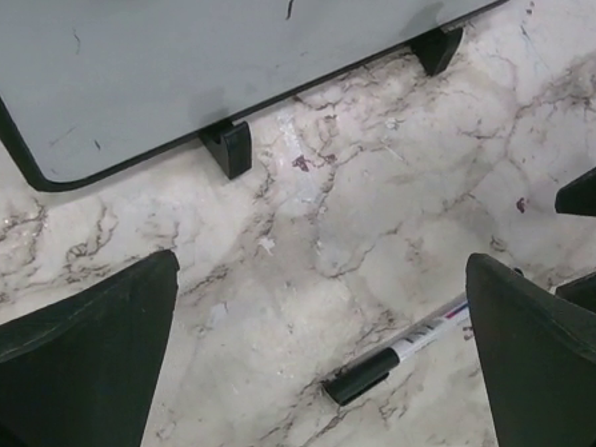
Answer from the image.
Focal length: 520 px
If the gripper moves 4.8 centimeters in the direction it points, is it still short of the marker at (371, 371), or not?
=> no
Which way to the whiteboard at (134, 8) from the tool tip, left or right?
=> left
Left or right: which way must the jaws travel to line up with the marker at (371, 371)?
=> right
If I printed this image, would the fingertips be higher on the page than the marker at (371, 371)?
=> yes
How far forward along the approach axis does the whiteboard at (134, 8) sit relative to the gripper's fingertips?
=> 5.6 centimeters
